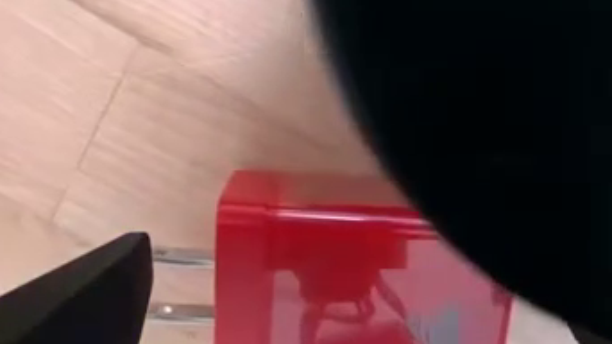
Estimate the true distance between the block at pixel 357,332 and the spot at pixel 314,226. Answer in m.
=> 0.022 metres
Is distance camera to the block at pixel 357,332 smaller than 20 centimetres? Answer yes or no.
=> yes
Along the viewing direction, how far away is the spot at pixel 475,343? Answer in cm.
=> 11.0 centimetres
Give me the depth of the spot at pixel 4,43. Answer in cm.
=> 12.3 centimetres
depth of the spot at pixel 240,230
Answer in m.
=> 0.106 metres
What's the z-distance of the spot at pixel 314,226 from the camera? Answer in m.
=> 0.106 metres
